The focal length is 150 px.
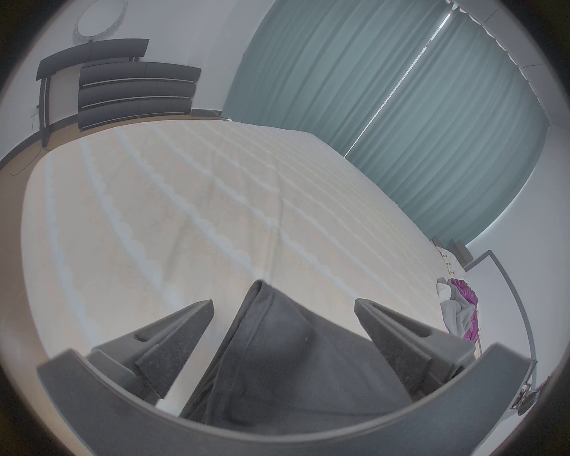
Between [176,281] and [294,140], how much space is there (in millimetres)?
738

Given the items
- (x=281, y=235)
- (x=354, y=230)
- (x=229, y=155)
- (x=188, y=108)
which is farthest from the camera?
(x=188, y=108)

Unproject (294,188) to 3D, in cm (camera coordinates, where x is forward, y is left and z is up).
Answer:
(33.6, -2.3, 8.7)

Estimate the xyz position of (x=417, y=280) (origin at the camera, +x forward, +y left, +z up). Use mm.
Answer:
(380, -427, -166)

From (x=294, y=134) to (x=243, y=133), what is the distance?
49.3cm

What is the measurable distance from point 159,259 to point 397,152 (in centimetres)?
168.0

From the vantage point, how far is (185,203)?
0.579ft

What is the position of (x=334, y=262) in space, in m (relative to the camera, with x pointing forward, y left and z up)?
(0.242, -0.082, -0.056)

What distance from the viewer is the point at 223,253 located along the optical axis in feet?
0.532

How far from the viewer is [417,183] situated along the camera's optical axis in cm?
114.3

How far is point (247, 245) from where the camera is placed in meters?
0.184

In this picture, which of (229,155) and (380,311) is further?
(229,155)

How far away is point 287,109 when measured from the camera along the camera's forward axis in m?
1.376

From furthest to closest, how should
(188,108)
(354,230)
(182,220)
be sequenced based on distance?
(188,108)
(354,230)
(182,220)

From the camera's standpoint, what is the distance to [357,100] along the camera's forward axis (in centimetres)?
105.4

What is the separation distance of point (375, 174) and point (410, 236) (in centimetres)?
88.7

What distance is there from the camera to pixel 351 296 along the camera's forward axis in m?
0.212

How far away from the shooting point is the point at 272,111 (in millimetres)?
1446

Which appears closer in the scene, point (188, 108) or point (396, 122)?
point (396, 122)

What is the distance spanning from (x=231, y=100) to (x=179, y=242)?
223.7 centimetres

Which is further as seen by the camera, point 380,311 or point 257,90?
point 257,90

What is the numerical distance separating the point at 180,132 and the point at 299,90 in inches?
61.14

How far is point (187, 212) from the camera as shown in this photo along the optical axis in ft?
0.557
